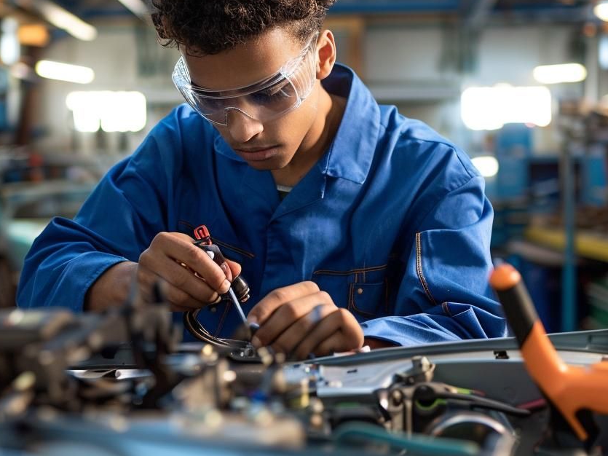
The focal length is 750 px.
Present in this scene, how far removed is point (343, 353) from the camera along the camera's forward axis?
109 cm

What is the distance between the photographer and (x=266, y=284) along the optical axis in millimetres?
1583

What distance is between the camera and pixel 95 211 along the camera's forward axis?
1627mm

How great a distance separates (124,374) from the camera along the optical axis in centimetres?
102

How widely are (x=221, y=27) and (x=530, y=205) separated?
716cm

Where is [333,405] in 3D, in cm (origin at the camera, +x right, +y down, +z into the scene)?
(3, 20, 85)

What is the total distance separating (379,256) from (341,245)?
83mm

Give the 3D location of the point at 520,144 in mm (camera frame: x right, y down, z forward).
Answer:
(2869, -1109, 10113)

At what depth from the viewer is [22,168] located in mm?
7909

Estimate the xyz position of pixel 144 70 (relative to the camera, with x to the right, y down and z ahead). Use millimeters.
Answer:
(-2536, -2507, 11787)

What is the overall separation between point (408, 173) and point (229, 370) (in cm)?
86

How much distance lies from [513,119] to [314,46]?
37.4 ft

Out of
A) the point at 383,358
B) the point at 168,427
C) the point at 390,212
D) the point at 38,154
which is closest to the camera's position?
the point at 168,427

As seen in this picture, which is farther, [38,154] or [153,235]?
[38,154]

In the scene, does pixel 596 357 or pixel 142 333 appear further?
pixel 596 357

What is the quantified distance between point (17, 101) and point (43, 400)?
11175 mm

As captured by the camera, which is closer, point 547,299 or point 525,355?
point 525,355

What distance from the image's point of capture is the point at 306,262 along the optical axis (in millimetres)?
1550

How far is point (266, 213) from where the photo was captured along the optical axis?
5.22 ft

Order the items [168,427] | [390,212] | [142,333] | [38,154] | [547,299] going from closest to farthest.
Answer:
[168,427], [142,333], [390,212], [547,299], [38,154]

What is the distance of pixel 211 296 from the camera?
1.24 metres

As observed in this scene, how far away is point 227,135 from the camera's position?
136 cm

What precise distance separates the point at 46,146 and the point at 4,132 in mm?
1721
